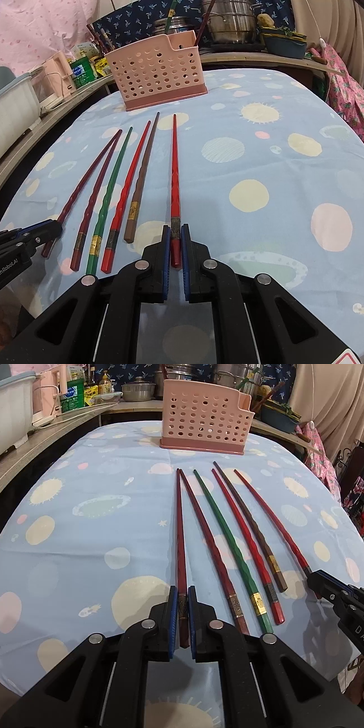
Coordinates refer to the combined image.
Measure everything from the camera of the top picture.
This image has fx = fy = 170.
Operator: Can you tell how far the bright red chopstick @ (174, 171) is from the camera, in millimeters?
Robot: approximately 180 mm
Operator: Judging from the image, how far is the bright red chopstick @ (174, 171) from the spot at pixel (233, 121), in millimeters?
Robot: approximately 119 mm
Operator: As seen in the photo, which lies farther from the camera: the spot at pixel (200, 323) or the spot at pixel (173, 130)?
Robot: the spot at pixel (173, 130)
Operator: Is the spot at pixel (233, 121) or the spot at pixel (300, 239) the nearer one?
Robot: the spot at pixel (300, 239)
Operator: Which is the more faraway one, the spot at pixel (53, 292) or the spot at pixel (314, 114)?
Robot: the spot at pixel (314, 114)
